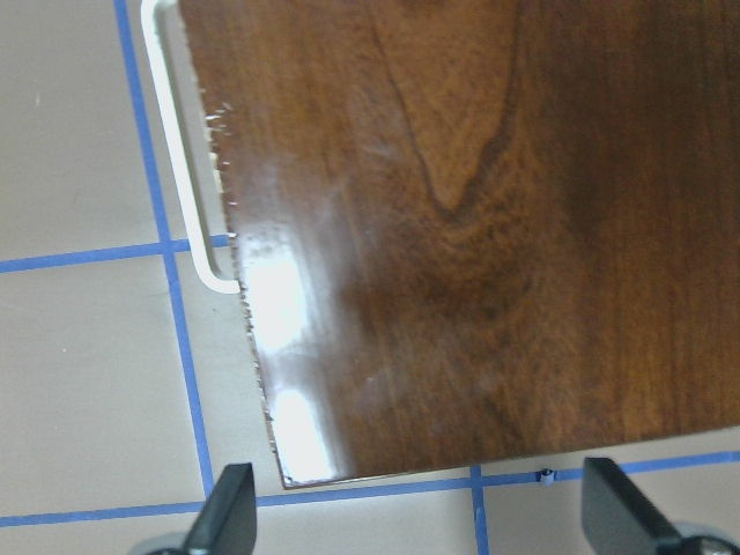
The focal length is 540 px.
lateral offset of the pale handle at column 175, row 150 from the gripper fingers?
Relative to the jaws, the side-to-side position of the pale handle at column 175, row 150 is 12.1 cm left.
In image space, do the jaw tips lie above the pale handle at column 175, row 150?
No.
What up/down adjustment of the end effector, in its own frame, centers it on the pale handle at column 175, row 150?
Seen from the wrist camera, the pale handle at column 175, row 150 sits off the gripper axis vertically, at 11.2 cm up.
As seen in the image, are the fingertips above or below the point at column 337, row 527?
In the image, the fingertips are above the point at column 337, row 527.
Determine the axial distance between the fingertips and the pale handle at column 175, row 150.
To be level with the pale handle at column 175, row 150, the gripper must still advance 14.3 cm.
